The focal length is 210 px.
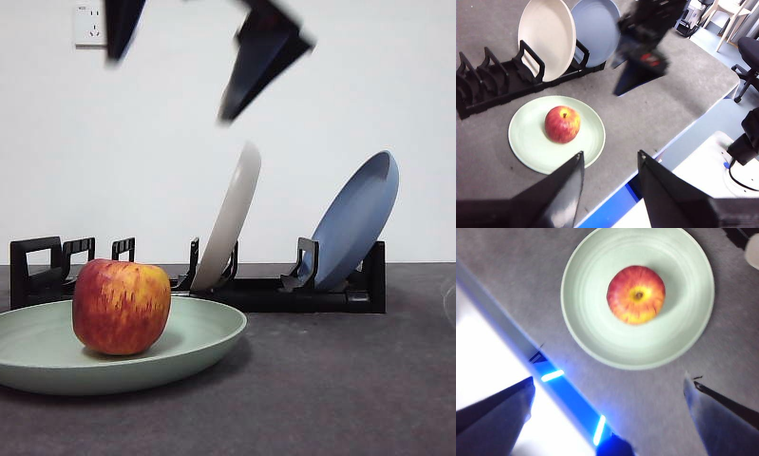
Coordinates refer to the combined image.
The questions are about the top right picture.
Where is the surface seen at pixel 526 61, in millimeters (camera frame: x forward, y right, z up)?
(576, -226, 142)

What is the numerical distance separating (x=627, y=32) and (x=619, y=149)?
259 millimetres

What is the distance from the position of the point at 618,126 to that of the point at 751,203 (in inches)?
19.17

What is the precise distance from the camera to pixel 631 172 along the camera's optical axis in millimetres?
470

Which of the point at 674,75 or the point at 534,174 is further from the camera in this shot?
the point at 674,75

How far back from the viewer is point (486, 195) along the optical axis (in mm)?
368

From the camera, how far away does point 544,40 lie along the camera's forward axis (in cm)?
55.0

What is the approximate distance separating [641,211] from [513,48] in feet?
1.810

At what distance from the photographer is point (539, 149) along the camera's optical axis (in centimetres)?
43.9

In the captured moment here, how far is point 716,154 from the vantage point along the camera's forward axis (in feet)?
1.862

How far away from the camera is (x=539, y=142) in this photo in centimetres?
45.0

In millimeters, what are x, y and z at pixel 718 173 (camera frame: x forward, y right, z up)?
(529, 263, -144)

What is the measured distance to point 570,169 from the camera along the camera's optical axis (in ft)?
0.340

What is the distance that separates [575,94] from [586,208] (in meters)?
0.291

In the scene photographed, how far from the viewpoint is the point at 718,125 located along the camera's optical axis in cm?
189.6

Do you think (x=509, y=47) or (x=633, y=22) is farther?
(x=509, y=47)

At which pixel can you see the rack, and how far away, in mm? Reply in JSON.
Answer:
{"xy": [493, 81], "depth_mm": 499}

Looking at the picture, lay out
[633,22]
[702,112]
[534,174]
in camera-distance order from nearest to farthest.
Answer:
[633,22], [534,174], [702,112]

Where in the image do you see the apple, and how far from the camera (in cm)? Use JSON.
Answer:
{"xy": [562, 124], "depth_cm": 41.9}
